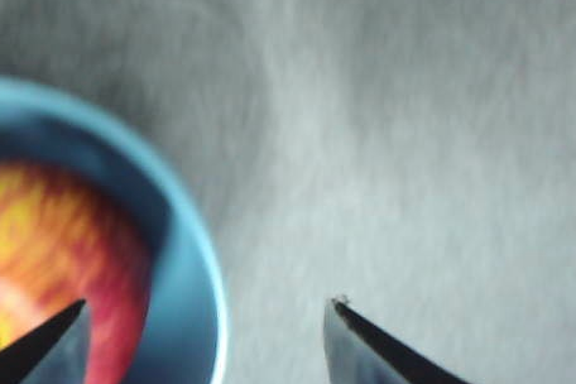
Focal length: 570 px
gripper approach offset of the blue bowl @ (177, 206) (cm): 3.6
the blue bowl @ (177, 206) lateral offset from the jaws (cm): 1.0 to the left
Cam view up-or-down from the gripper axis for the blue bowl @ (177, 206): up
